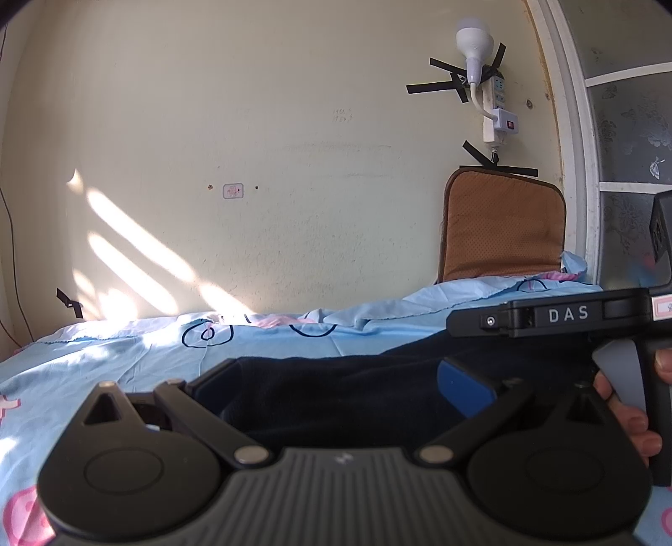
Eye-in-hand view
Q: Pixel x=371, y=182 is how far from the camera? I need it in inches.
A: It's roughly 20.3 inches from the lens.
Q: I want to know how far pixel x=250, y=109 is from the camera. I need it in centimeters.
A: It's roughly 44.4 centimeters from the lens.
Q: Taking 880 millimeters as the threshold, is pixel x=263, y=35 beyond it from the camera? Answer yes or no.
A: no
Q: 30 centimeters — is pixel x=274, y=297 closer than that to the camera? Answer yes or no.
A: no
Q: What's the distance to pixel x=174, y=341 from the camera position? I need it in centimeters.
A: It's 39.0 centimeters away.
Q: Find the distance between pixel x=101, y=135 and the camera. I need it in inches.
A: About 15.1 inches from the camera.
